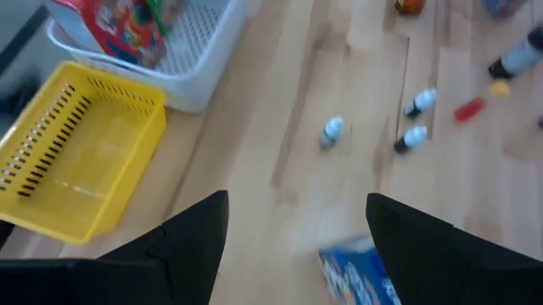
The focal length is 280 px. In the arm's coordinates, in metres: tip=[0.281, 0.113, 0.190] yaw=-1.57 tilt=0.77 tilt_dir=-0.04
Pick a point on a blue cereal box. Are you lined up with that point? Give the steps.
Blue cereal box: at (361, 286)
Where the gripper would land if it went straight down: (278, 249)
Offset right in the image: about 0.051 m
Offset up in the image: about -0.033 m
Image right, in the arm's axes = (cos(yaw), sin(yaw)) = (cos(-1.57), sin(-1.57)) = (0.001, -1.000)
Image up, in the arm's axes = (-sin(yaw), cos(yaw)) = (1.000, 0.001)
Move = offset right * image right + offset up * image up = 0.051 * (0.001, -1.000) + (-0.033) * (1.000, 0.001) = (-0.033, -0.051) m
Goal = tip + move = (0.281, 0.113) + (-0.033, -0.051) = (0.248, 0.062) m
Distance to move = sqrt((-0.033)^2 + (-0.051)^2) = 0.061 m
Lined up (within 0.02 m)? 0.061 >= 0.02, so no
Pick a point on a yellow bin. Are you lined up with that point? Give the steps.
Yellow bin: at (80, 141)
Where the gripper would land if it went straight down: (278, 249)
Offset right in the image: about -0.218 m
Offset up in the image: about 0.110 m
Image right, in the arm's axes = (cos(yaw), sin(yaw)) = (cos(-1.57), sin(-1.57)) = (0.001, -1.000)
Image up, in the arm's axes = (-sin(yaw), cos(yaw)) = (1.000, 0.001)
Move = offset right * image right + offset up * image up = -0.218 * (0.001, -1.000) + 0.110 * (1.000, 0.001) = (0.110, 0.218) m
Goal = tip + move = (0.281, 0.113) + (0.110, 0.218) = (0.391, 0.331) m
Distance to move = sqrt(0.110^2 + 0.218^2) = 0.244 m
Lined up (within 0.02 m)? 0.244 >= 0.02, so no
